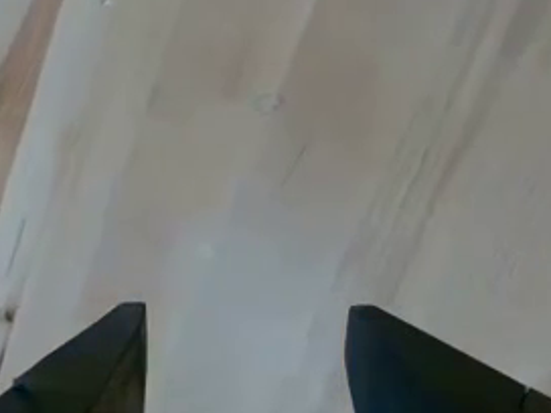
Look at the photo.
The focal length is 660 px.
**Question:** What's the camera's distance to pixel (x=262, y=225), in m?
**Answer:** About 0.254 m from the camera.

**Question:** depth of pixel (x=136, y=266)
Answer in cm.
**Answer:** 26.0 cm from the camera.

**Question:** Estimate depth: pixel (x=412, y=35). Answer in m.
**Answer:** About 0.237 m.

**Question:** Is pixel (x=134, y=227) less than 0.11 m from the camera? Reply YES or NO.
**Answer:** NO.

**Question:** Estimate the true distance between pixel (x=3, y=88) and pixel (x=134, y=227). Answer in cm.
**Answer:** Straight line: 7.6 cm.

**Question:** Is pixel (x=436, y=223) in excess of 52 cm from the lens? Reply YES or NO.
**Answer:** NO.

